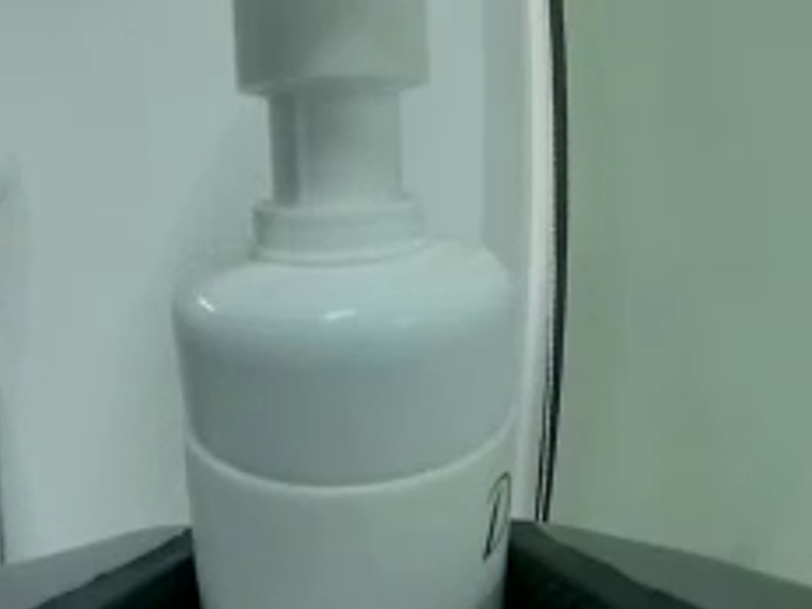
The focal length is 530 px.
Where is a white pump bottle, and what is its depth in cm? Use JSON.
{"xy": [348, 362], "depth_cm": 5.7}
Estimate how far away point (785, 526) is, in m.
0.383
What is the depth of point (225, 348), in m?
0.062
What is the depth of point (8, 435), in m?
0.906
